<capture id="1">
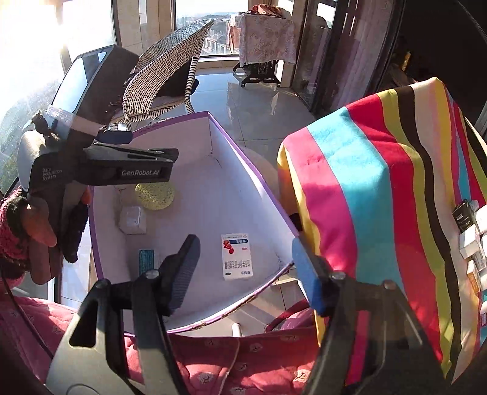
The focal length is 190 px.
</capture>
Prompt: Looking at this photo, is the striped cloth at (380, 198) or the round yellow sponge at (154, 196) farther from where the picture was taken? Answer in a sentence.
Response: Given the striped cloth at (380, 198) and the round yellow sponge at (154, 196), the farther one from the lens is the round yellow sponge.

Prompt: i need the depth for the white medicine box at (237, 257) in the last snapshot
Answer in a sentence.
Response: Along the camera's viewing axis, the white medicine box at (237, 257) in the last snapshot is 26.0 centimetres out.

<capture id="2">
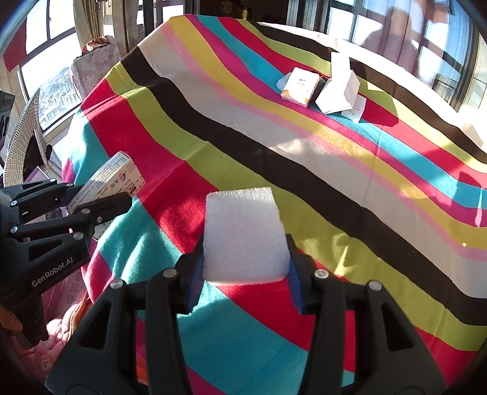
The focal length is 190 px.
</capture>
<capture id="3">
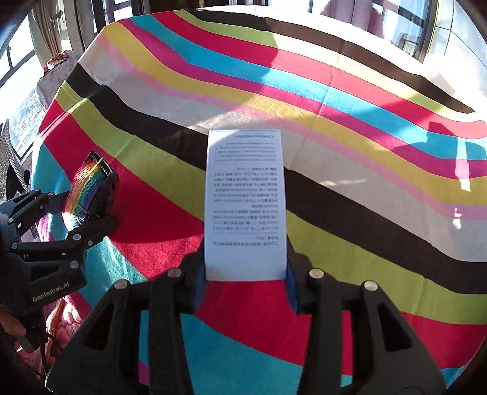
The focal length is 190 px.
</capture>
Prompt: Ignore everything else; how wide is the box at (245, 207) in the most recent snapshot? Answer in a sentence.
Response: Width-wise, the box at (245, 207) in the most recent snapshot comes in at 4.2 centimetres.

